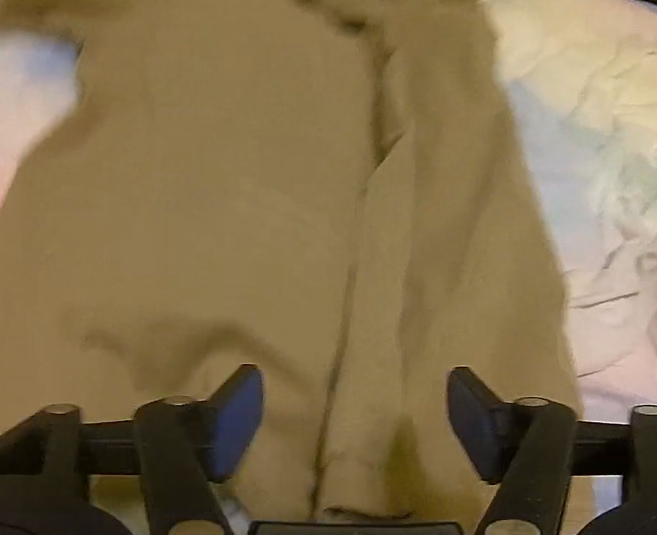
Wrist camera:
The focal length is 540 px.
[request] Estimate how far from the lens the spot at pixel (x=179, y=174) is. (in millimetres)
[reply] approximately 299 mm
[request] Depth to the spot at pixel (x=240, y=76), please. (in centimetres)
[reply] approximately 36.5 cm
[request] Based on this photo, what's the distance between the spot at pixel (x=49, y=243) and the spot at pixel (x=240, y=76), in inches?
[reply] approximately 7.2 in
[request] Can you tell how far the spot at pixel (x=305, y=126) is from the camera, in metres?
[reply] approximately 0.341 m
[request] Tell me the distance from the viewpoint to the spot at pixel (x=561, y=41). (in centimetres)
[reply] approximately 56.9 cm
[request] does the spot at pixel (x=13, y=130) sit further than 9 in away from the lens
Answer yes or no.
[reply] yes
